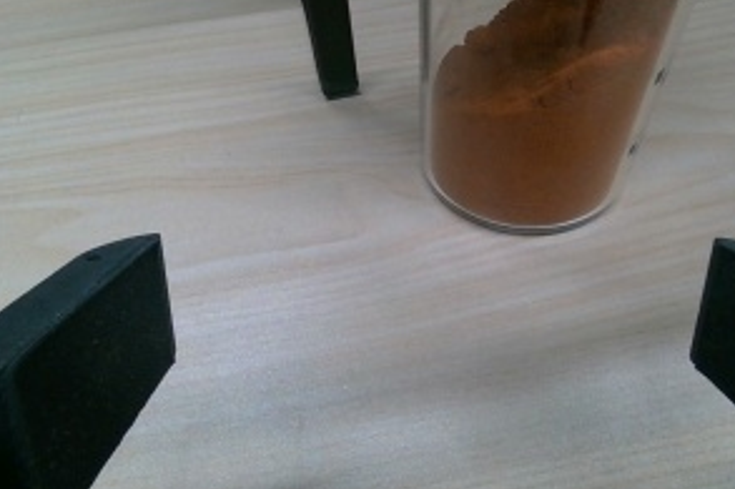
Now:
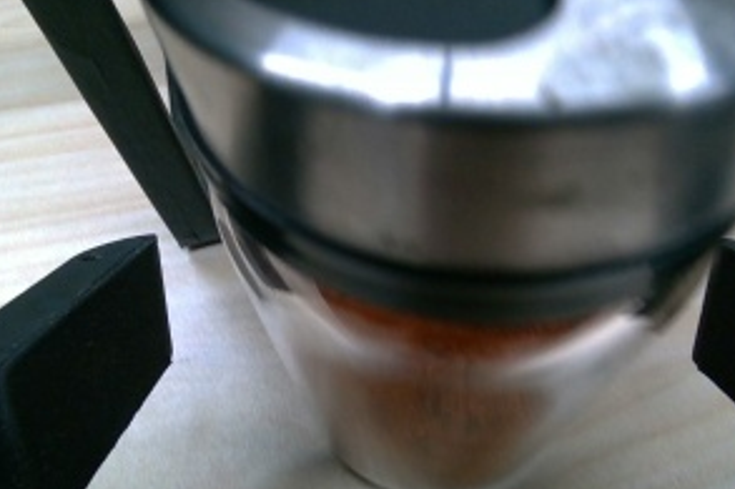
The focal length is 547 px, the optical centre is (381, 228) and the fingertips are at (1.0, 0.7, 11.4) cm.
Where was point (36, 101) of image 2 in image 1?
[200, 17]
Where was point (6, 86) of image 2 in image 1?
[176, 9]
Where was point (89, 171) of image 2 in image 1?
[246, 56]
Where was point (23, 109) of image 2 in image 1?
[191, 22]
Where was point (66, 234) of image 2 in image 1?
[231, 91]
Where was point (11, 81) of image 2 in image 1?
[180, 6]
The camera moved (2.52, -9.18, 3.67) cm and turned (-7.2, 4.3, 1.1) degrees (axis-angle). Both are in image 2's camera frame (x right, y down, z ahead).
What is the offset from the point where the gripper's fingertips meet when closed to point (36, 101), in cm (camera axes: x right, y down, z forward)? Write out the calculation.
Match in image 1: (200, 17)
Lens distortion: small
Corrected for the turn = (200, 17) rotated by (7.2, -4.3, -1.1) degrees = (135, -70)
Shift in y = -70 − 101 = -171 px
Pixels from centre = -70 − 228 = -298 px
Depth = (focal length × move down − pixels from centre × move ahead) / shift = (547 × (-9.18) − (-298) × 3.67) / (-171) = (-5021.46 − (-1093.66)) / (-171) = -3927.8 / (-171) = 23.0 cm
Right of the camera ≈ -14.7 cm
Down from the camera ≈ -5.4 cm
From the fingertips = (right, down, depth) − fingertips = (-14.7, -5.4, 23.0) − (1.0, 0.7, 11.4) = (-15.7, -6.1, 11.6) cm
Between the fingers? no
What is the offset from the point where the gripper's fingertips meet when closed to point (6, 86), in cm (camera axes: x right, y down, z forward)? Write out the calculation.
Match in image 1: (176, 9)
Lens distortion: small
Corrected for the turn = (176, 9) rotated by (7.2, -4.3, -1.1) degrees = (108, -80)
Shift in y = -80 − 86 = -166 px
Pixels from centre = -80 − 228 = -308 px
Depth = (focal length × move down − pixels from centre × move ahead) / shift = (547 × (-9.18) − (-308) × 3.67) / (-166) = (-5021.46 − (-1130.36)) / (-166) = -3891.1 / (-166) = 23.4 cm
Right of the camera ≈ -16.3 cm
Down from the camera ≈ -6.2 cm
From the fingertips = (right, down, depth) − fingertips = (-16.3, -6.2, 23.4) − (1.0, 0.7, 11.4) = (-17.3, -6.9, 12.0) cm
Between the fingers? no
